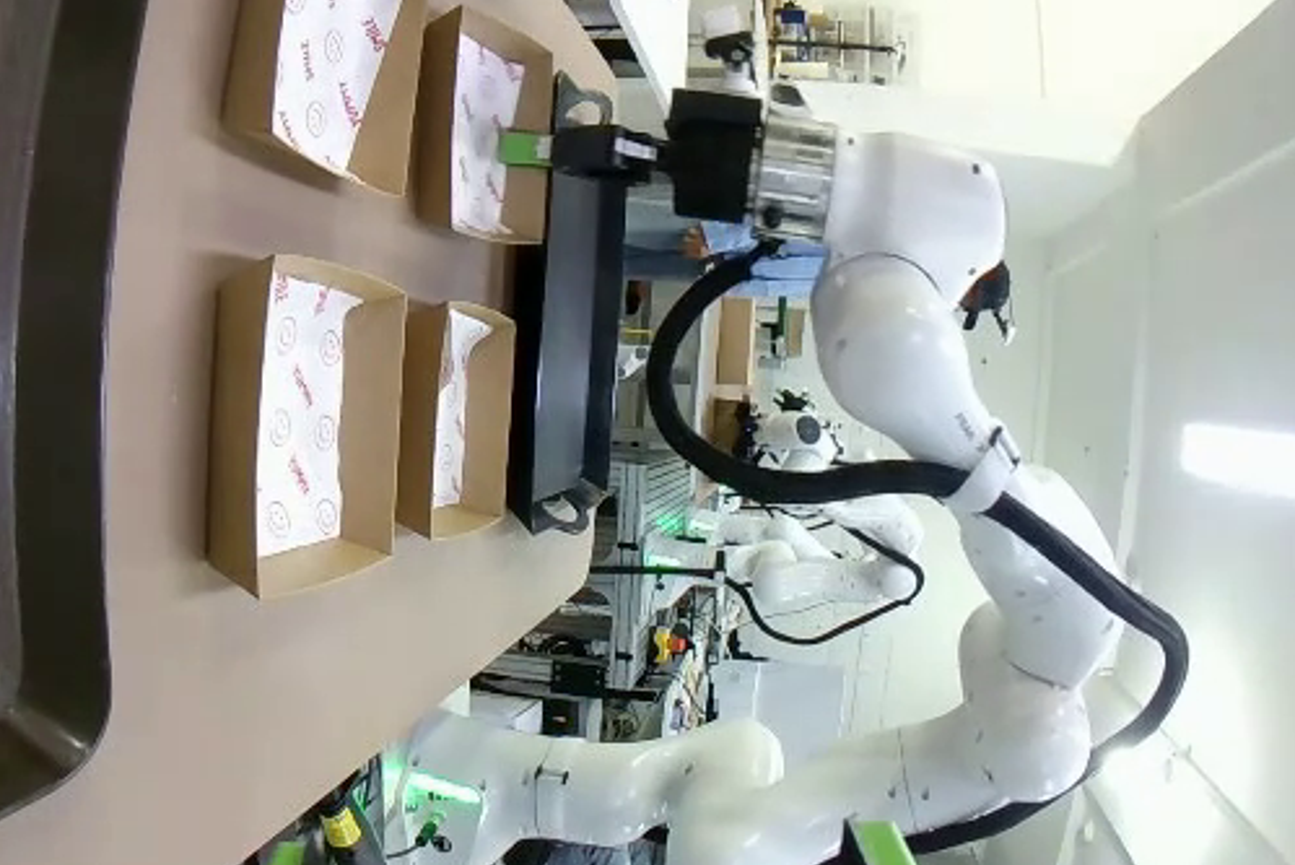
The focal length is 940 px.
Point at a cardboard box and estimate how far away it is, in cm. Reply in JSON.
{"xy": [369, 411], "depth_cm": 48.7}
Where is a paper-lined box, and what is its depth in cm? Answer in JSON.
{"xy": [312, 333], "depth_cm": 44.1}
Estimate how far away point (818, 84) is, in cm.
402.0
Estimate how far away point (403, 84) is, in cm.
46.7
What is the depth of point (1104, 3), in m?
3.657
